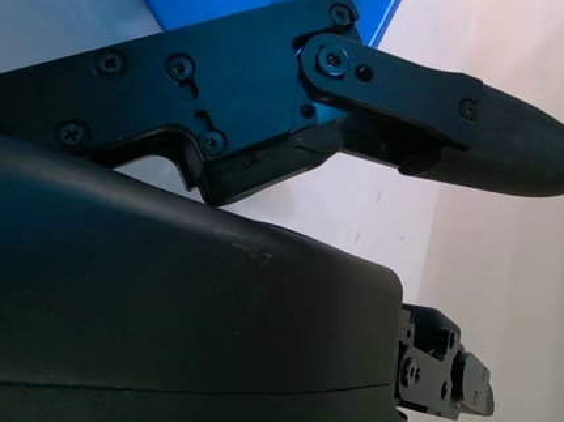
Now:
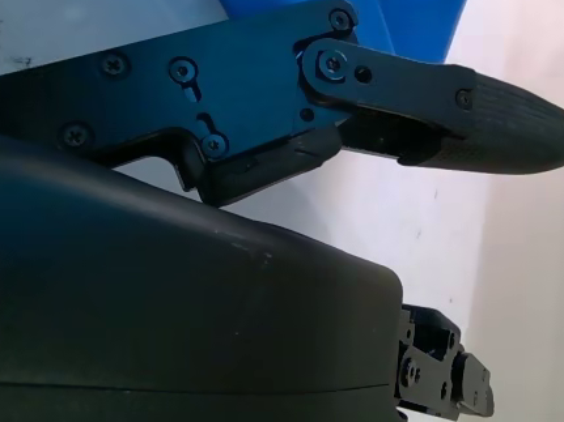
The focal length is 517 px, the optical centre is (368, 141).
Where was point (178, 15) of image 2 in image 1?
[94, 3]
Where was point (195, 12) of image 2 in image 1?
[114, 2]
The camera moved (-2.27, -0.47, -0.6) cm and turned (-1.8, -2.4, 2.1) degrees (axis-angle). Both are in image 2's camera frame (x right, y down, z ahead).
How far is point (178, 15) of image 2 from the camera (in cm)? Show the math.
Same point in image 1: (94, 3)
Lens distortion: small
Without the rotation = (94, 3) rotated by (1.8, 2.4, -2.1) degrees = (114, -2)
Parallax in x = 114 - 178 = -64 px
Pixels from centre = 114 - 368 = -254 px
Depth = (focal length * move right - pixels from centre * move ahead) / parallax = (517 * (-2.27) - (-254) * (-0.6)) / (-64) = (-1173.59 - 152.4) / (-64) = -1325.99 / (-64) = 20.7 cm
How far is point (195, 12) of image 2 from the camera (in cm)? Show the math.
Same point in image 1: (114, 2)
Lens distortion: small
Without the rotation = (114, 2) rotated by (1.8, 2.4, -2.1) degrees = (133, -4)
Parallax in x = 133 - 195 = -62 px
Pixels from centre = 133 - 368 = -235 px
Depth = (focal length * move right - pixels from centre * move ahead) / parallax = (517 * (-2.27) - (-235) * (-0.6)) / (-62) = (-1173.59 - 141) / (-62) = -1314.59 / (-62) = 21.2 cm
